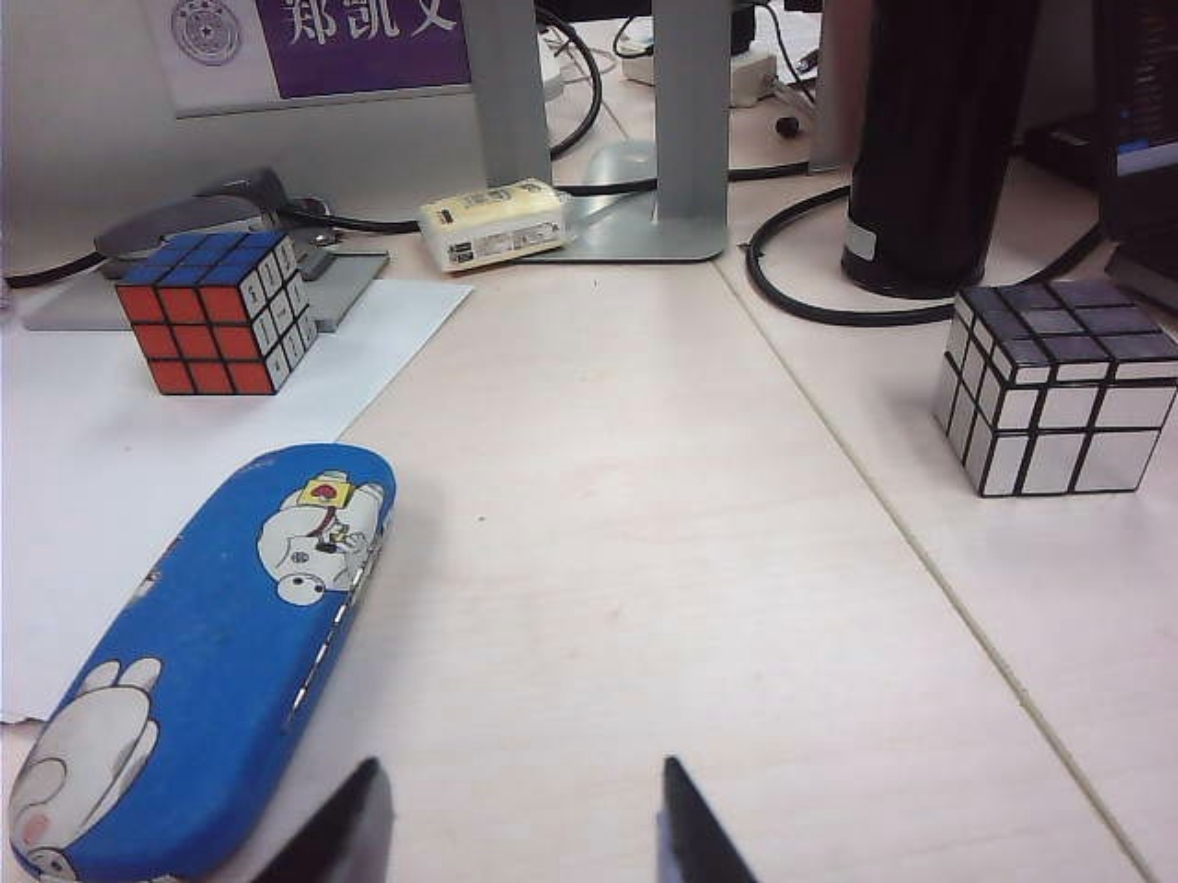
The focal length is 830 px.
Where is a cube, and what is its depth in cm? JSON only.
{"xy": [1057, 385], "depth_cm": 28.3}
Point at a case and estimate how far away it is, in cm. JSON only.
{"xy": [153, 768], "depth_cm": 20.3}
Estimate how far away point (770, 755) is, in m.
0.232
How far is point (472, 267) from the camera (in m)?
0.497
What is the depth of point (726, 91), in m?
0.495
